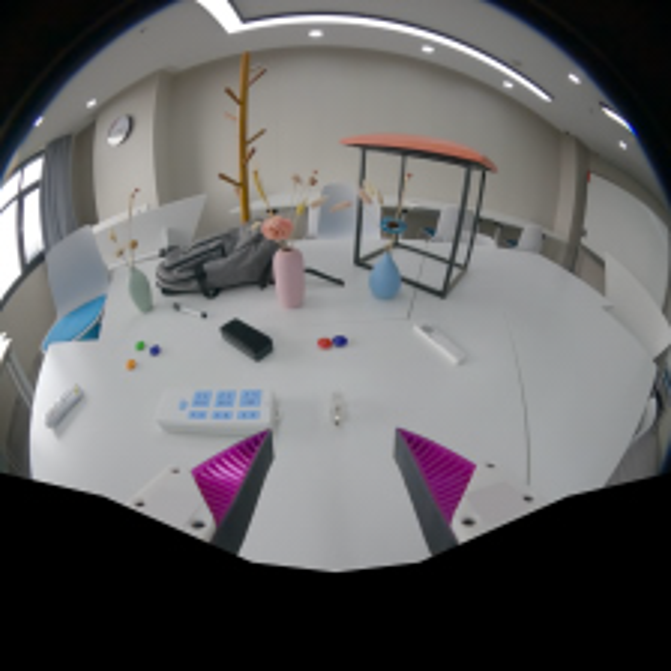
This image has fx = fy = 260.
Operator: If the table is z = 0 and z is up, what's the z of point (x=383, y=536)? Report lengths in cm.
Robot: 0.0 centimeters
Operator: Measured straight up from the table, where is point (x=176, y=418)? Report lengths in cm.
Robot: 3.2 centimeters
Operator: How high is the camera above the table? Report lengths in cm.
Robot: 36.9 centimeters
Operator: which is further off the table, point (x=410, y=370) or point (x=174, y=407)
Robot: point (x=174, y=407)
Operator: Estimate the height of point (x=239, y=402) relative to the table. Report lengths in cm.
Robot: 3.3 centimeters
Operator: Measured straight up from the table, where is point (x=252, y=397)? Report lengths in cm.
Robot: 3.4 centimeters
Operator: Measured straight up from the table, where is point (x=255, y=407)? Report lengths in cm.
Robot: 3.4 centimeters
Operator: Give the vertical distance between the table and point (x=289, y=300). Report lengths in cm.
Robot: 2.8 centimeters
